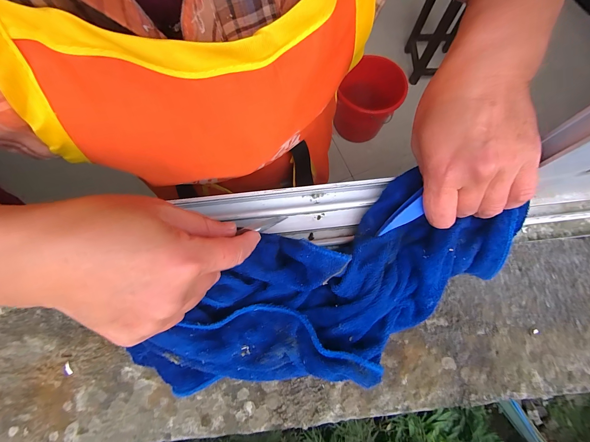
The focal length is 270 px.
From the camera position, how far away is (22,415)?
21.9cm

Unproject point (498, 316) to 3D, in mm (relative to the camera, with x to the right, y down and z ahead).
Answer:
(178, 84, 235)

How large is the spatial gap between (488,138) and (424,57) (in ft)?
4.833

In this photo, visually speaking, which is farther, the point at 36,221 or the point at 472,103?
the point at 472,103

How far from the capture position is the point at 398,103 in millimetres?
1079

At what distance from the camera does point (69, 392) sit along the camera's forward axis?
22.2cm

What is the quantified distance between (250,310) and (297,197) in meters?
0.115

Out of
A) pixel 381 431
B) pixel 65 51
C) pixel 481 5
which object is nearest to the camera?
pixel 65 51

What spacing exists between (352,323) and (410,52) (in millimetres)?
1612

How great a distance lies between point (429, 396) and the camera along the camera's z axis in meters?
0.220

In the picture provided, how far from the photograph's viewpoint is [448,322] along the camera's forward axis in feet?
0.767

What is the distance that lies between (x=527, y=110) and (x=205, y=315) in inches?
10.44

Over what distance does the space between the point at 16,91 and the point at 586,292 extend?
0.440 m

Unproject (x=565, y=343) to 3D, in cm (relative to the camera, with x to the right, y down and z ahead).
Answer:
(23.2, 10.5, 23.1)

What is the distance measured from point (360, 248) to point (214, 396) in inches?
6.71

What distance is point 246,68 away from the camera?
0.142 metres

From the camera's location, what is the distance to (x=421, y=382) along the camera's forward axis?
223mm

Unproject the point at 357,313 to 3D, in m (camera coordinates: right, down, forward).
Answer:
(0.048, 0.070, 0.204)

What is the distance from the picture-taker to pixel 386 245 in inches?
8.93

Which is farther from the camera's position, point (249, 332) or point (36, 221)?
point (249, 332)

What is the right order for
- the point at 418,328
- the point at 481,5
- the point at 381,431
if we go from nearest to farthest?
the point at 481,5
the point at 418,328
the point at 381,431

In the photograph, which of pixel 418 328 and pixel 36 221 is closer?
pixel 36 221

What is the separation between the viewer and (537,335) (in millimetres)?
230
